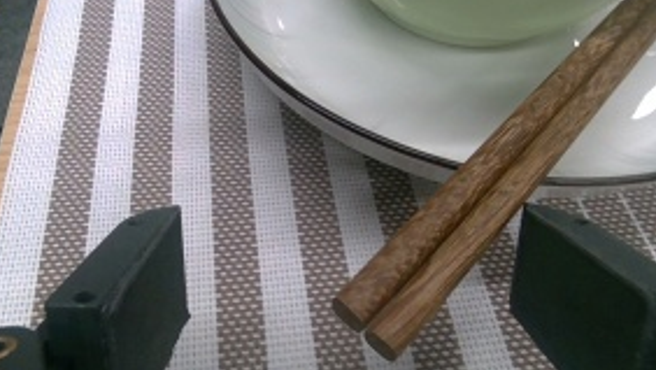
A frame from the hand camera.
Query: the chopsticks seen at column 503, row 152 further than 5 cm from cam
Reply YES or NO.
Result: YES
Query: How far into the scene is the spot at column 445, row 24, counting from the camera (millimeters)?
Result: It's roughly 152 mm from the lens.
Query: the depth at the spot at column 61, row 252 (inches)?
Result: About 5.0 in.
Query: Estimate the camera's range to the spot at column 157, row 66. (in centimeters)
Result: Depth: 16.9 cm.
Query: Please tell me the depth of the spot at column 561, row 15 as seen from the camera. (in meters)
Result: Approximately 0.144 m.
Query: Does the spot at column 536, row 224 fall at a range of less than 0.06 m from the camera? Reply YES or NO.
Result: NO
